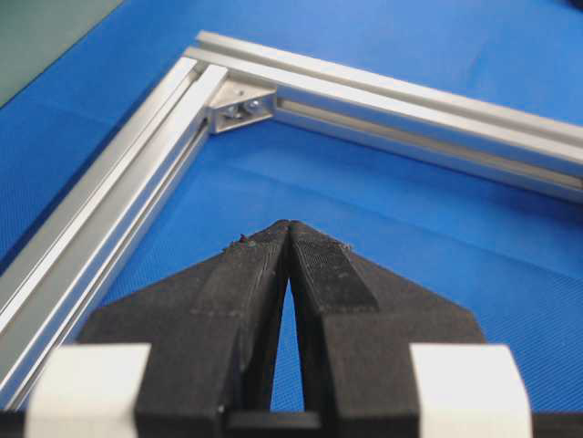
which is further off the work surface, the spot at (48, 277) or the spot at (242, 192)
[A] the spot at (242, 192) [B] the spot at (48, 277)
B
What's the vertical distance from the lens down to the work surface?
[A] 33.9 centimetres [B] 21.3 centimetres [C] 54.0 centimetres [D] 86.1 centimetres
B
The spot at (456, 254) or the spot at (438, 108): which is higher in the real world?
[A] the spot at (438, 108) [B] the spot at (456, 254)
A
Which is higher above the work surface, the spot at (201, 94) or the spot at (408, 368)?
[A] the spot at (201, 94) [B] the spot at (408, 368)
B
